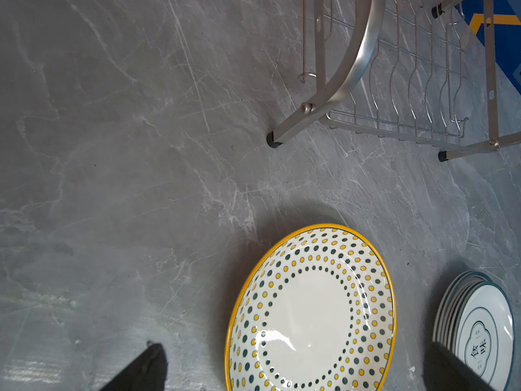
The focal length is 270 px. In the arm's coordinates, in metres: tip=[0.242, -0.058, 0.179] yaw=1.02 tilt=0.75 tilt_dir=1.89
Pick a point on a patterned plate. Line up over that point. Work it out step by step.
Patterned plate: at (313, 322)
Where the gripper would land: (196, 281)
Error right in the image ≈ 0.121 m
Error up in the image ≈ -0.052 m
Image right, in the arm's axes = (cos(yaw), sin(yaw)) = (cos(1.02), sin(1.02)) = (0.523, 0.852)
Image up, in the arm's axes = (-sin(yaw), cos(yaw)) = (-0.852, 0.523)
Move = error right × image right + error up × image up = 0.121 × (0.523, 0.852) + (-0.052) × (-0.852, 0.523) = (0.108, 0.076) m
Target = tip + move = (0.242, -0.058) + (0.108, 0.076) = (0.350, 0.018) m
Length of the move = √(0.108² + 0.076²) = 0.132 m
Already lined up (within 0.02 m)? 0.132 ≥ 0.02, so no
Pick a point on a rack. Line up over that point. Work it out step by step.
Rack: at (397, 86)
Where the gripper would land: (196, 281)
Error right in the image ≈ 0.275 m
Error up in the image ≈ 0.239 m
Image right, in the arm's axes = (cos(yaw), sin(yaw)) = (cos(1.02), sin(1.02)) = (0.523, 0.852)
Image up, in the arm's axes = (-sin(yaw), cos(yaw)) = (-0.852, 0.523)
Move = error right × image right + error up × image up = 0.275 × (0.523, 0.852) + 0.239 × (-0.852, 0.523) = (-0.060, 0.359) m
Target = tip + move = (0.242, -0.058) + (-0.060, 0.359) = (0.182, 0.301) m
Length of the move = √((-0.060)² + 0.359²) = 0.364 m
Already lined up (within 0.02 m)? 0.364 ≥ 0.02, so no
